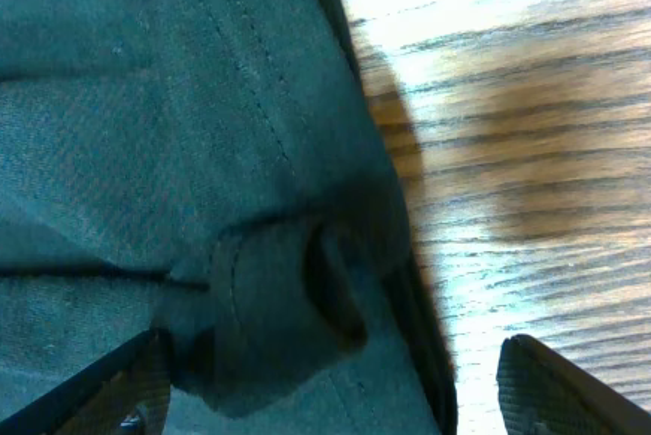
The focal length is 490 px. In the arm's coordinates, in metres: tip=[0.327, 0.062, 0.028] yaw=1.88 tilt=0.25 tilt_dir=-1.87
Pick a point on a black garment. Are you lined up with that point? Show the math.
Black garment: at (130, 178)
Spot straight below the gripper: (348, 312)
Error right in the image ~ -0.061 m
Error up in the image ~ 0.025 m
Image right, in the arm's axes = (cos(yaw), sin(yaw)) = (cos(1.88), sin(1.88)) = (-0.304, 0.953)
Image up, in the arm's axes = (-sin(yaw), cos(yaw)) = (-0.953, -0.304)
Move = error right * image right + error up * image up = -0.061 * (-0.304, 0.953) + 0.025 * (-0.953, -0.304) = (-0.005, -0.066) m
New position = tip + move = (0.327, 0.062) + (-0.005, -0.066) = (0.322, -0.004) m
Distance to move = sqrt((-0.005)**2 + (-0.066)**2) = 0.066 m
Lined up (within 0.02 m)? 0.066 >= 0.02, so no
